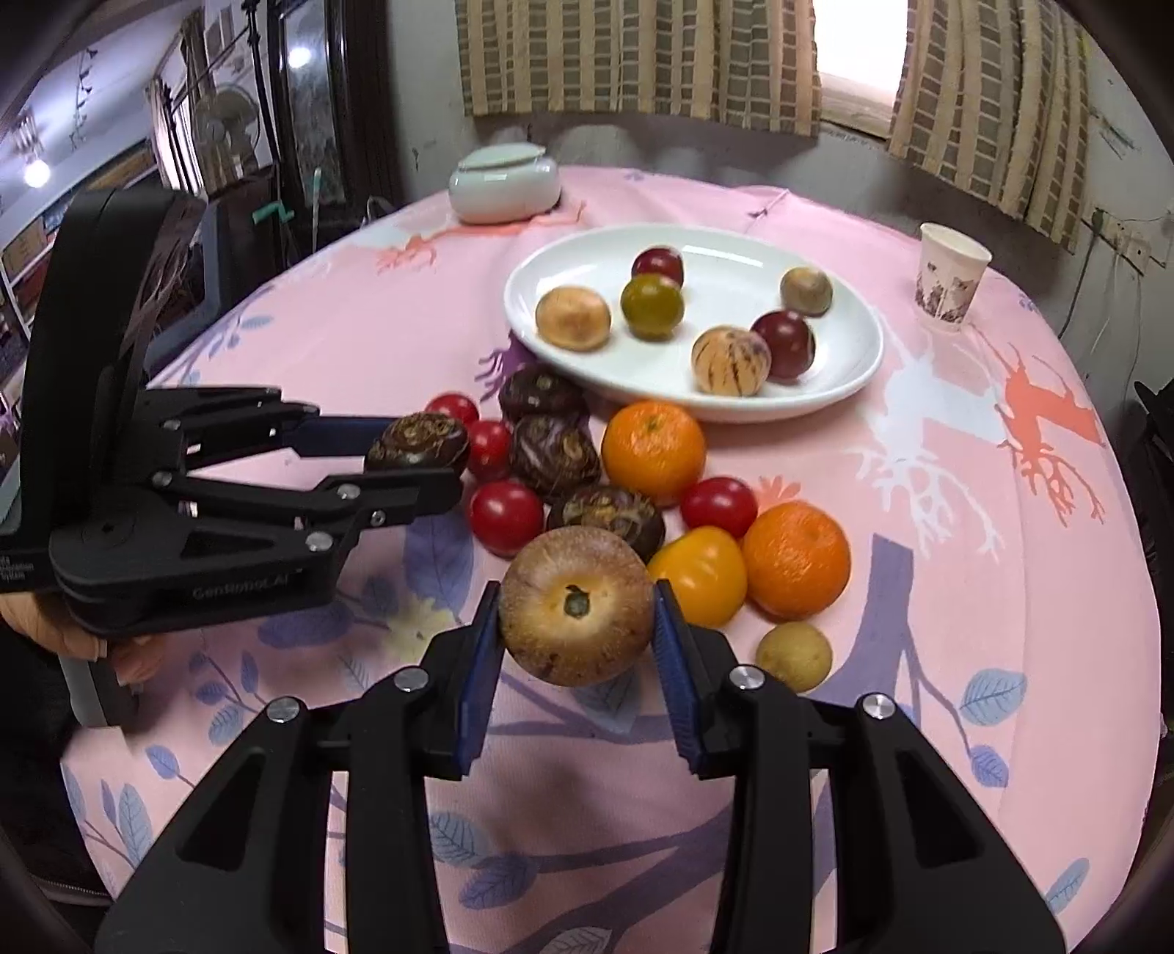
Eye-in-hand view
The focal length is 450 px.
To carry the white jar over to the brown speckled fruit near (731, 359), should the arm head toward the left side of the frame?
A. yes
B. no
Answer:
B
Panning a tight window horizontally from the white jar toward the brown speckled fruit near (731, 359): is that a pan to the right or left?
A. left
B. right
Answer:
B
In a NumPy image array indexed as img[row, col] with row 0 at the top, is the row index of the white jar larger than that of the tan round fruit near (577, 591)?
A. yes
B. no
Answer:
B
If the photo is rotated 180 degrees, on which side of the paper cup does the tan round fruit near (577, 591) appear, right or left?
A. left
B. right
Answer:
B
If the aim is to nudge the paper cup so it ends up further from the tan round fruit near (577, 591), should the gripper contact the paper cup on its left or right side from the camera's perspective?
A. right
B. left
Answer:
B
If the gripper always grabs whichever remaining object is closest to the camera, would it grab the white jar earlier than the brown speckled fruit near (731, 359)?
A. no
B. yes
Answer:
A
